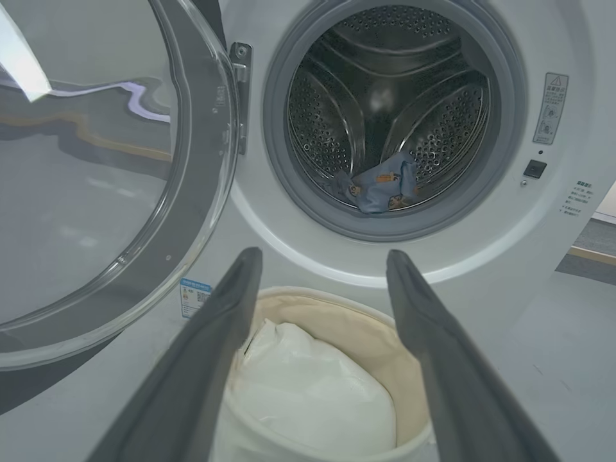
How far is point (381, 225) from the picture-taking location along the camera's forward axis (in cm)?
51.0

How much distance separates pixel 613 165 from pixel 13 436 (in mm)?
938

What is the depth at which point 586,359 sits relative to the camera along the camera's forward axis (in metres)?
0.748

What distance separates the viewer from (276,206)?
19.78 inches

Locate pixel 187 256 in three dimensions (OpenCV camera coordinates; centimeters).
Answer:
(-11.6, 2.4, 31.4)

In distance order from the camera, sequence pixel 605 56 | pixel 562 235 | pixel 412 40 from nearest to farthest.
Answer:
pixel 605 56, pixel 562 235, pixel 412 40

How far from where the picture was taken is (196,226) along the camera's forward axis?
323 mm

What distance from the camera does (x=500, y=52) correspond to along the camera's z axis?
32.4 cm

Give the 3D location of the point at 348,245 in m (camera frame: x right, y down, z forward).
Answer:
(0.065, 0.024, 0.518)

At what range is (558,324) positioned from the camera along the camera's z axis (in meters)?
0.838

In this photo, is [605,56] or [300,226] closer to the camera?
[605,56]

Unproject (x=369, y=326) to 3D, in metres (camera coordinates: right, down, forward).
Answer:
(0.104, 0.161, 0.530)

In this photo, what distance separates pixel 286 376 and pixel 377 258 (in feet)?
0.797

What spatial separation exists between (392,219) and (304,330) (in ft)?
0.836

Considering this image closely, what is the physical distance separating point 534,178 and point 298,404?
47.5 centimetres

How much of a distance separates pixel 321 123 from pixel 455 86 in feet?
0.988

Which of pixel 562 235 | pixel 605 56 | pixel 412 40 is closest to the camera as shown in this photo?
pixel 605 56

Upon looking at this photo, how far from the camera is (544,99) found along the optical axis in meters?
0.343

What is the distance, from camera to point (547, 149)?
372 millimetres

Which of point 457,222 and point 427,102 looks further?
point 427,102

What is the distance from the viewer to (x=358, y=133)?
72.8cm

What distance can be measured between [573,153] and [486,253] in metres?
0.174
